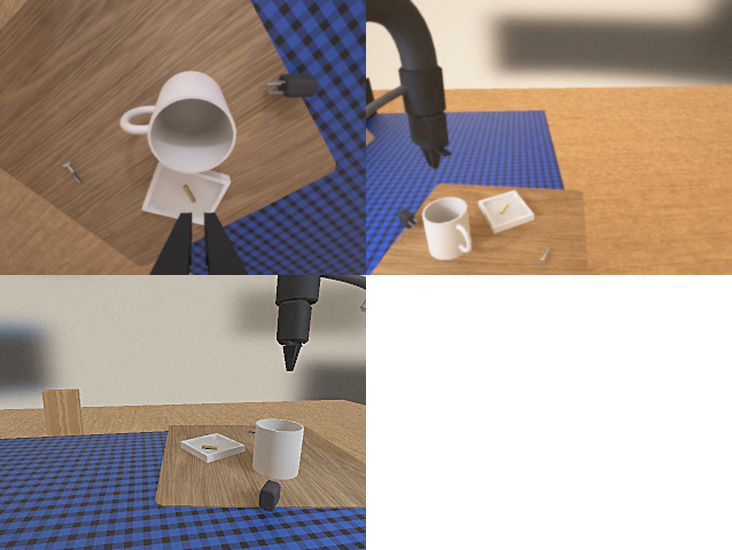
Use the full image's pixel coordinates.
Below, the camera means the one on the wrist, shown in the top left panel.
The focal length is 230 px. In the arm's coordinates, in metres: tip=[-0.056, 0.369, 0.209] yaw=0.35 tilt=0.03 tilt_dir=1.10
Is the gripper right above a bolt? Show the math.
Bolt: pixel (71, 170)
Spot straight below the gripper: (192, 98)
Error right in the image ≈ -0.185 m
Error up in the image ≈ -0.107 m
Image right, in the arm's axes = (cos(yaw), sin(yaw)) = (cos(0.35), sin(0.35)) = (0.939, 0.343)
Image up, in the arm's axes = (-sin(yaw), cos(yaw)) = (-0.343, 0.939)
Move = error right × image right + error up × image up = -0.185 × (0.939, 0.343) + (-0.107) × (-0.343, 0.939) = (-0.137, -0.164) m
Goal = tip + move = (-0.056, 0.369) + (-0.137, -0.164) = (-0.193, 0.205) m
Distance to move = √((-0.137)² + (-0.164)²) = 0.214 m
Lined up (within 0.02 m)? 0.214 ≥ 0.02, so no
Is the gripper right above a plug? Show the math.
Plug: pixel (294, 85)
Spot straight below the gripper: (192, 98)
Error right in the image ≈ 0.118 m
Error up in the image ≈ 0.024 m
Image right, in the arm's axes = (cos(yaw), sin(yaw)) = (cos(0.35), sin(0.35)) = (0.939, 0.343)
Image up, in the arm's axes = (-sin(yaw), cos(yaw)) = (-0.343, 0.939)
Move = error right × image right + error up × image up = 0.118 × (0.939, 0.343) + 0.024 × (-0.343, 0.939) = (0.103, 0.063) m
Goal = tip + move = (-0.056, 0.369) + (0.103, 0.063) = (0.047, 0.432) m
Distance to move = √(0.103² + 0.063²) = 0.121 m
Lined up (within 0.02 m)? 0.121 ≥ 0.02, so no
